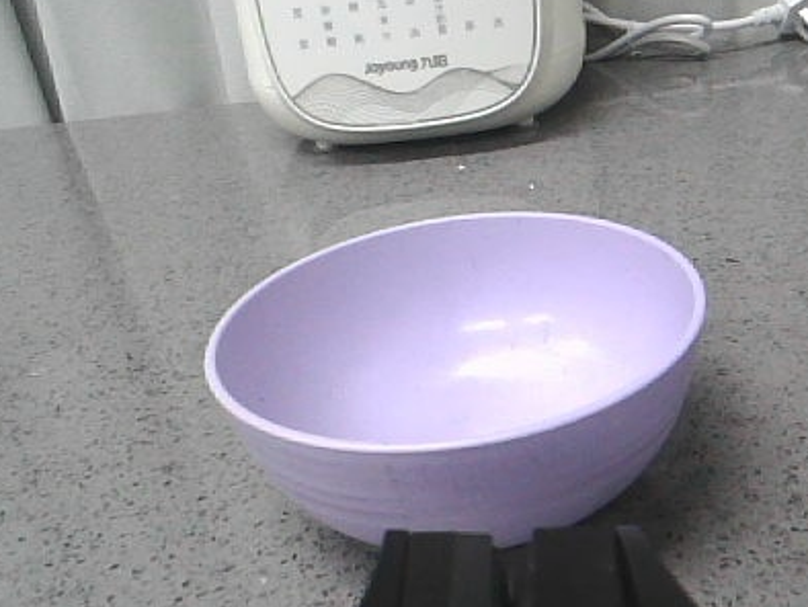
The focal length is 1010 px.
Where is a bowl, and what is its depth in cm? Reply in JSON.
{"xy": [480, 372], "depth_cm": 32.2}
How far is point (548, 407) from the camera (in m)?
0.31
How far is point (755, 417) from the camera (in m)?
0.31
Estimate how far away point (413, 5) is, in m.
0.54
